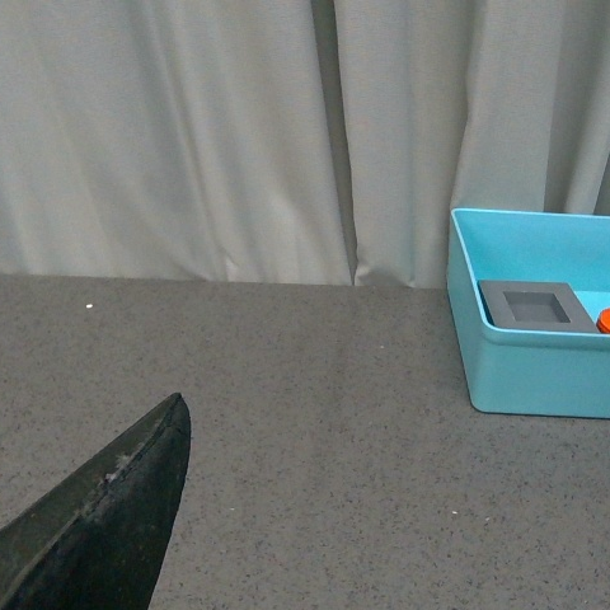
What distance is the blue box at (586, 371) from the camera at in mm? No need to be exact. Answer: 428 millimetres
For alignment with the blue box at (586, 371), what lateral step should the arm take in mm? No need to be exact. Answer: 193 millimetres to the right
